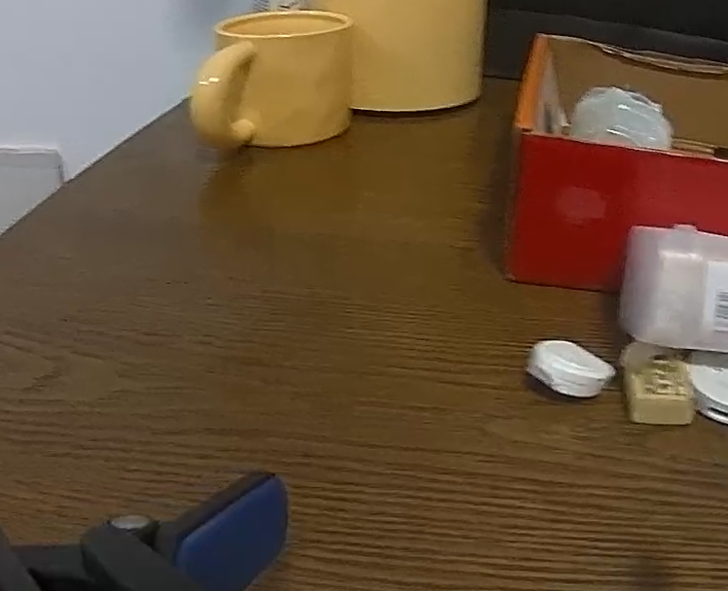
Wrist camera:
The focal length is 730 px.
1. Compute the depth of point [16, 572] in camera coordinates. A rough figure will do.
8 cm
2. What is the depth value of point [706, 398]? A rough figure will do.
23 cm
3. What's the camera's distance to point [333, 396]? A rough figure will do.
26 cm
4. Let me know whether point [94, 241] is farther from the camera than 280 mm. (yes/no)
yes
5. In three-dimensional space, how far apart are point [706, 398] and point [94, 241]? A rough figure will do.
30 cm
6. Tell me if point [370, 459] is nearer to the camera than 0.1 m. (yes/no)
no
